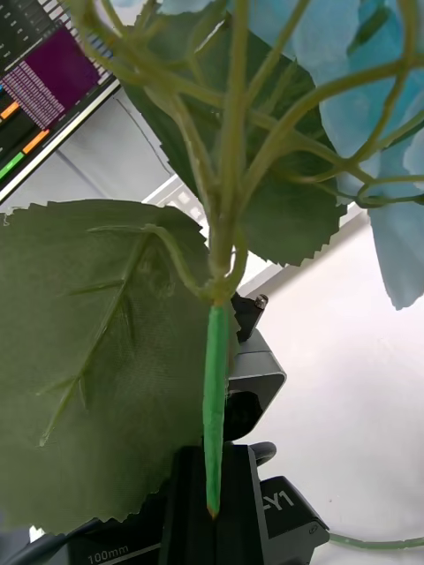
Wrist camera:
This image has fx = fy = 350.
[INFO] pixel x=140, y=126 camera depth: 1.97 m.
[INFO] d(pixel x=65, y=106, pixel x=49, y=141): 0.19 m.
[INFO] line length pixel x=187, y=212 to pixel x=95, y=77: 1.48 m.
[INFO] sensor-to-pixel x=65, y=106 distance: 1.70 m.
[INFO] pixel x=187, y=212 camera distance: 0.69 m.
